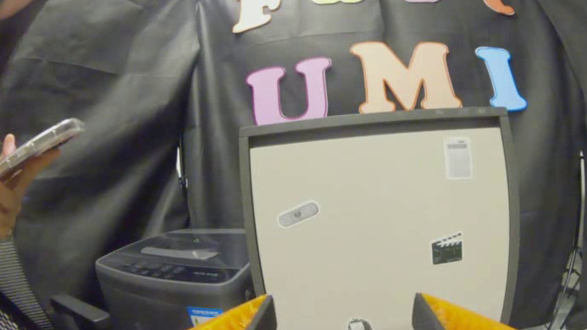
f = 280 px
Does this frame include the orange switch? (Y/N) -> N
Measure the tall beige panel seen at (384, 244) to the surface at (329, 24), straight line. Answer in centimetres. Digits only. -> 80.1
